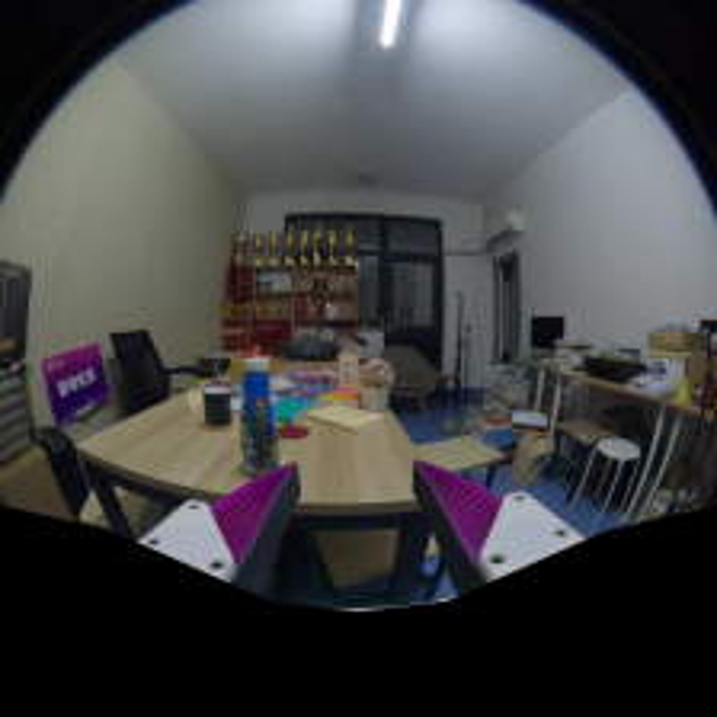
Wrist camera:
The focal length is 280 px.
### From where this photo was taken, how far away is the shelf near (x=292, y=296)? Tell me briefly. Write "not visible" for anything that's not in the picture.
Roughly 3.55 metres from the viewpoint.

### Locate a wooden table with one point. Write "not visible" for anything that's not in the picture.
(x=337, y=456)

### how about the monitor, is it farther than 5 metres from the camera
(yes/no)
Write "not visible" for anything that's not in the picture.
No

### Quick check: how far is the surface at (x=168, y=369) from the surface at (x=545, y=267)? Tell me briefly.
Approximately 3.66 metres.

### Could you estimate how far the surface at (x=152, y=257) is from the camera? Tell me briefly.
Approximately 1.84 metres.

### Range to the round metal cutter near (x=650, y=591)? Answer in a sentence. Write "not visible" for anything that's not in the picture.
not visible

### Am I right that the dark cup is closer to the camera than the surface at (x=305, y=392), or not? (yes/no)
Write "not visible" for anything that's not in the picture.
Yes

